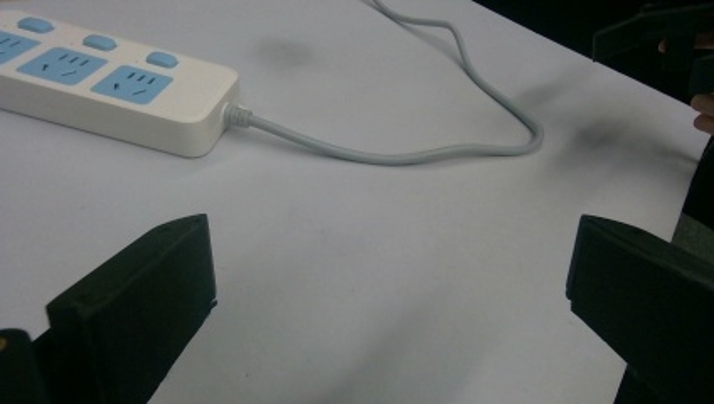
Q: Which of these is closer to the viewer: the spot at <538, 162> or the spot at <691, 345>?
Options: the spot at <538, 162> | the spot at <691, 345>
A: the spot at <691, 345>
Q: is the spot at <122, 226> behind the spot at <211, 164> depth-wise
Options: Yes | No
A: No
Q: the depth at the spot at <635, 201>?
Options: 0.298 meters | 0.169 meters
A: 0.298 meters
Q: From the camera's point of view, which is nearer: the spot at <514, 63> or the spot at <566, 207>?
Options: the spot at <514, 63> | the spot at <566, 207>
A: the spot at <566, 207>
